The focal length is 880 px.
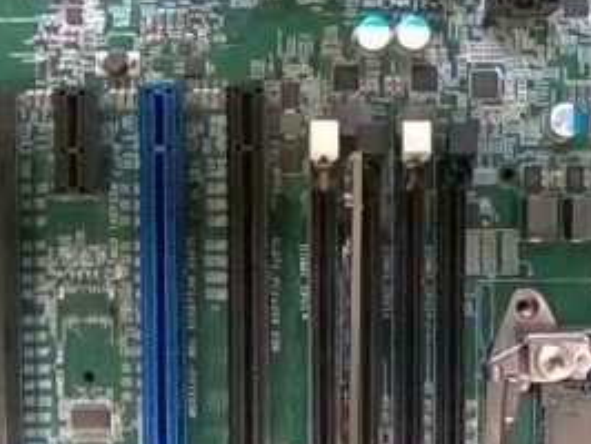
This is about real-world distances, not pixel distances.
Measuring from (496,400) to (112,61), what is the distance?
12.4cm

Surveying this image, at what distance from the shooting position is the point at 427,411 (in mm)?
211

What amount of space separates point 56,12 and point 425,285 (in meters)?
0.11

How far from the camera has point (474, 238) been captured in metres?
0.21

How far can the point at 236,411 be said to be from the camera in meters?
0.20

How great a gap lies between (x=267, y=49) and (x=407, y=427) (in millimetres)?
98

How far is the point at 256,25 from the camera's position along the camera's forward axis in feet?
0.70

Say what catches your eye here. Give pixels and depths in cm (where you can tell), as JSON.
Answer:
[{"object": "motherboard", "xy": [85, 36], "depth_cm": 21.4}, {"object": "ram", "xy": [361, 394]}]

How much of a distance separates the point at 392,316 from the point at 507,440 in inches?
1.65

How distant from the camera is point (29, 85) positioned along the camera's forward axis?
214mm

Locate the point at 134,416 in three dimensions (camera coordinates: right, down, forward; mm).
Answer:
(-40, 48, 213)

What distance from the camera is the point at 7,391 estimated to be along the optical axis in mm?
205

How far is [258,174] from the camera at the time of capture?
208 mm

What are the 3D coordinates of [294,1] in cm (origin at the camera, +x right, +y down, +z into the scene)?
(0.0, -5.3, 21.4)

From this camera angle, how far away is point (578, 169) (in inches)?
8.36
